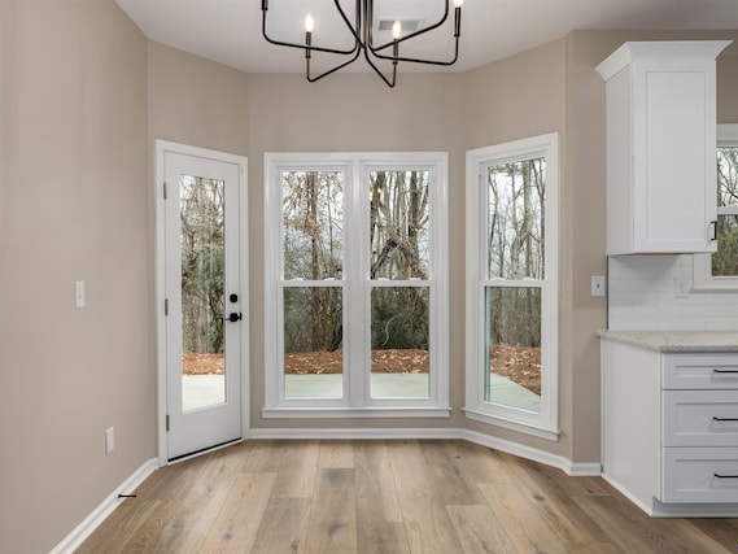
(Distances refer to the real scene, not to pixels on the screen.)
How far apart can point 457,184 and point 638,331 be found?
1602 millimetres

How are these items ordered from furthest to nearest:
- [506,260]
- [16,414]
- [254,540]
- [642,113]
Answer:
[506,260]
[642,113]
[254,540]
[16,414]

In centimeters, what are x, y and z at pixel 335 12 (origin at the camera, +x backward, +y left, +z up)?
(-313, 20, 154)

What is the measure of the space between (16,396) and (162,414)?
4.94ft

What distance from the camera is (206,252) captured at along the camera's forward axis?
12.3ft

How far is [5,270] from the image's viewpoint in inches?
78.0

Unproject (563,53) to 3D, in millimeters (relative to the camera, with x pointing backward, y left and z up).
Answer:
(-3451, -1241, 1424)

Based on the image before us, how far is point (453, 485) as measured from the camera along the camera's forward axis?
3126 millimetres

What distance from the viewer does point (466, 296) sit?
4018 millimetres

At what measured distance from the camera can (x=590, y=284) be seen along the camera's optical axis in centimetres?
335

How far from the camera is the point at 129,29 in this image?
315 centimetres

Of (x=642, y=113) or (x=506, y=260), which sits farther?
(x=506, y=260)

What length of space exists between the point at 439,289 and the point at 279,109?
181 cm

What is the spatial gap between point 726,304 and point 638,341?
93cm

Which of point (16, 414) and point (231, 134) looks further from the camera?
point (231, 134)

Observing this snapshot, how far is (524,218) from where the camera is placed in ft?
12.4

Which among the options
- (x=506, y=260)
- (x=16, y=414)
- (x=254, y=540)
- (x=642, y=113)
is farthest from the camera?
(x=506, y=260)

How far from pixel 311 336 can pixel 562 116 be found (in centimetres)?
233

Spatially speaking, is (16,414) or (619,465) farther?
(619,465)

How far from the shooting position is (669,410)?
2702 millimetres

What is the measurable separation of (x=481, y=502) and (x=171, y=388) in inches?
81.2

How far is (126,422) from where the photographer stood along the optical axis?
3.08m

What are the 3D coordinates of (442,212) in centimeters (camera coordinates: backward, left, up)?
(-404, -55, 49)
